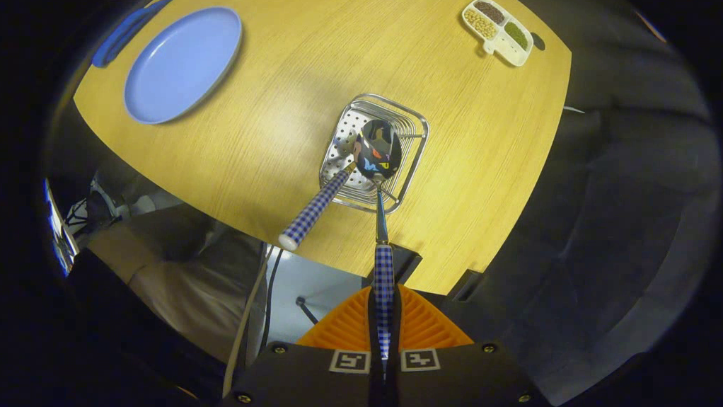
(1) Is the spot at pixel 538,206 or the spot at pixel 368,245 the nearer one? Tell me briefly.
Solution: The spot at pixel 368,245, by the look of it.
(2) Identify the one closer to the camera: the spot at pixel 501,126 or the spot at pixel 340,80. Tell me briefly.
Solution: Should be the spot at pixel 340,80.
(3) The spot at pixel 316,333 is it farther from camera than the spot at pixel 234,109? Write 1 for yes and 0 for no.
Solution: 0
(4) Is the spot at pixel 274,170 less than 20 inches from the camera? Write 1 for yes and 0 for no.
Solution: 1
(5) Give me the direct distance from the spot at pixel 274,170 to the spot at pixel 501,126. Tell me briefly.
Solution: Close to 13 inches.
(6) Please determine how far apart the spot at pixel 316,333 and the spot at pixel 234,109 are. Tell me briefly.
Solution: Best guess: 11 inches.
